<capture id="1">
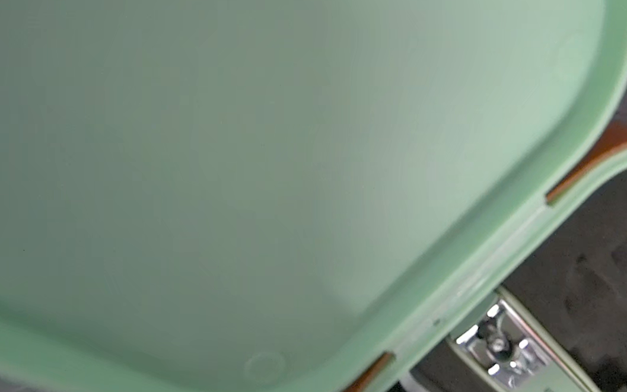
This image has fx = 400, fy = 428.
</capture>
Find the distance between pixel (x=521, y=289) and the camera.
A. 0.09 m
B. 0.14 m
A
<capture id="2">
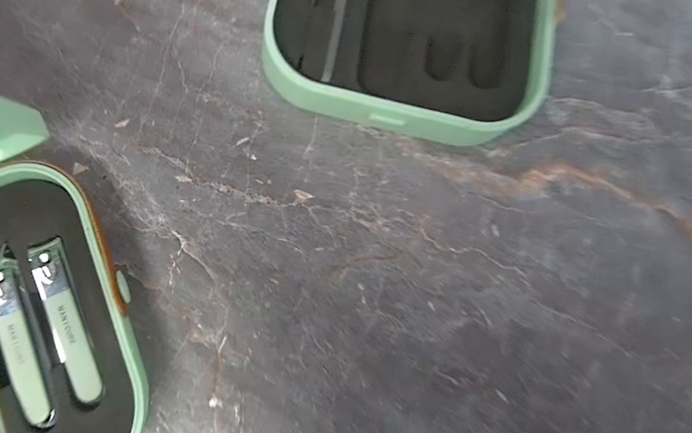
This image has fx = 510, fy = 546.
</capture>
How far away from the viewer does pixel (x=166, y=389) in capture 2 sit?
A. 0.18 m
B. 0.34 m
A
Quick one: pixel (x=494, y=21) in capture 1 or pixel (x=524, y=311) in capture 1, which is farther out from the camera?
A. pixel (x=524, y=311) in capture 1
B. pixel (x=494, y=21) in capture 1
A
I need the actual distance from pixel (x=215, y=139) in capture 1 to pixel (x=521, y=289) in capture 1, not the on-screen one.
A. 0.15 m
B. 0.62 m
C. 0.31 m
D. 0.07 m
D
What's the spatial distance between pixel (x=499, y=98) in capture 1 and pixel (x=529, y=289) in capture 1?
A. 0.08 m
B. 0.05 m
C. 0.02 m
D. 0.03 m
B
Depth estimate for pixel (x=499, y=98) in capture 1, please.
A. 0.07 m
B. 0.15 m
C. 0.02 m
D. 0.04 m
A
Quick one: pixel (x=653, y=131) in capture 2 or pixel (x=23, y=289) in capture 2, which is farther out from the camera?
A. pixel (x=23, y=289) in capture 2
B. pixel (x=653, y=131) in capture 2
B
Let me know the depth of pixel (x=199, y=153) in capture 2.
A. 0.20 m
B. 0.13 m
A
